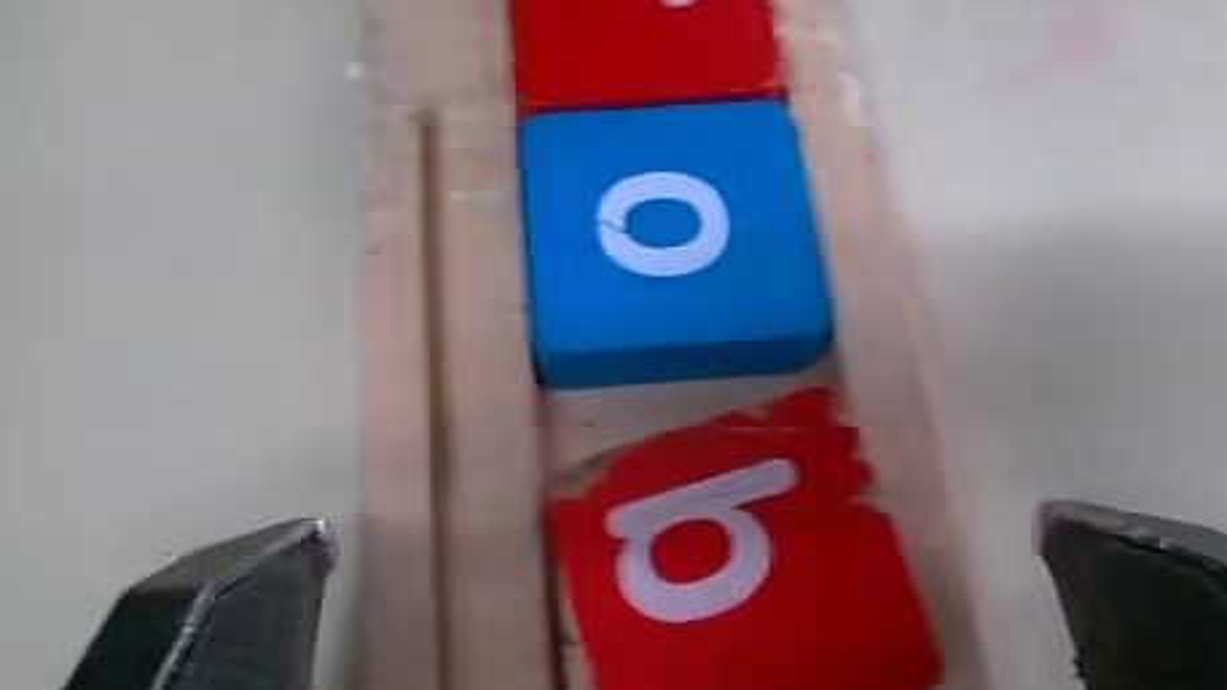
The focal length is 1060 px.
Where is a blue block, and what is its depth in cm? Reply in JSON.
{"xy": [669, 226], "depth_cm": 12.3}
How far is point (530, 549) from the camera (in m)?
0.12
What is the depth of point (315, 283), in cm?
13.6
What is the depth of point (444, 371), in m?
0.12
